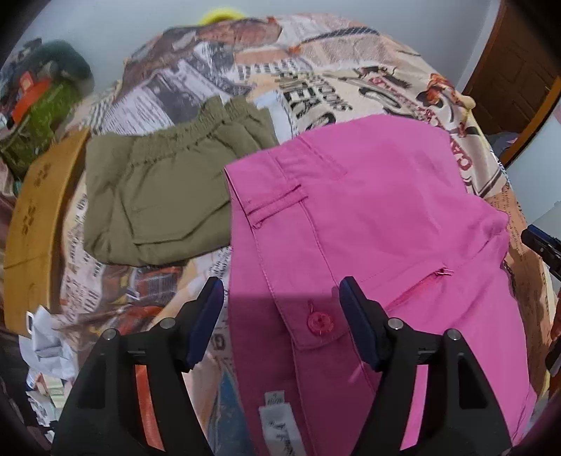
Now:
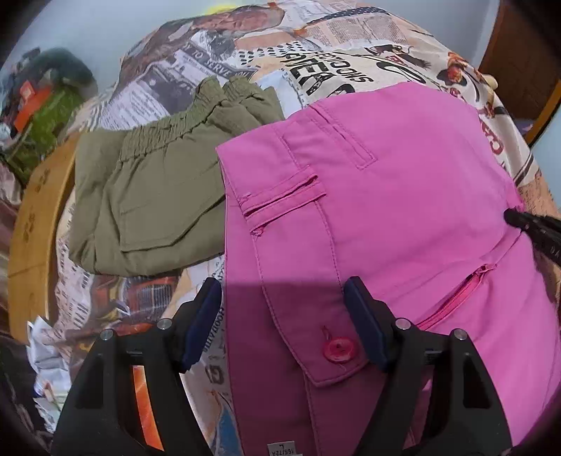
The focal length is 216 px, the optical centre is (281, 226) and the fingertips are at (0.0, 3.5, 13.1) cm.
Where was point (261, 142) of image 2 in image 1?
[259, 163]
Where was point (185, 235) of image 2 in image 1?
[194, 231]
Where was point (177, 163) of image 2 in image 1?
[185, 171]
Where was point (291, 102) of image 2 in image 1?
[283, 123]
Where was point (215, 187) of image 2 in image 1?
[220, 193]
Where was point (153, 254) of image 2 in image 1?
[164, 247]
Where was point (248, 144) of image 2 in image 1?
[249, 165]
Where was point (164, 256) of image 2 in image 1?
[174, 248]
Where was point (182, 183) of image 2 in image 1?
[191, 188]
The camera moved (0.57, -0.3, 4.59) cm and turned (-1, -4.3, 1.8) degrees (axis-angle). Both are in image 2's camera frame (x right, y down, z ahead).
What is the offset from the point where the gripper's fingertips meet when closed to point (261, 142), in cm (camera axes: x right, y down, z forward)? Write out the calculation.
In image 1: (259, 163)
Lens distortion: small
Without the rotation = (259, 163) rotated by (1, 4.3, -1.8) degrees = (273, 160)
Shift in y = 160 - 142 = 18 px
Pixels from centre = 160 - 226 = -66 px
Depth = (focal length * move down - pixels from centre * move ahead) / shift = (216 * (-0.3) - (-66) * 4.59) / 18 = (-64.8 - (-302.94)) / 18 = 238.14 / 18 = 13.2 cm
Right of the camera: about -1.3 cm
Down from the camera: about -5.4 cm
Offset = (right, down, depth) - fingertips = (-1.3, -5.4, 13.2) - (0.0, 3.5, 13.1) = (-1.3, -8.9, 0.1) cm
Is that point where the fingertips would close? no
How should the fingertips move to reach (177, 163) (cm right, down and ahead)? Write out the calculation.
In image 1: (185, 171)
Lens distortion: too large to triangulate
Estimated depth: about 17.9 cm
Right of the camera: about -9.8 cm
Down from the camera: about -5.9 cm
Offset = (right, down, depth) - fingertips = (-9.8, -5.9, 17.9) - (0.0, 3.5, 13.1) = (-9.8, -9.4, 4.8) cm
Is that point where the fingertips would close? no
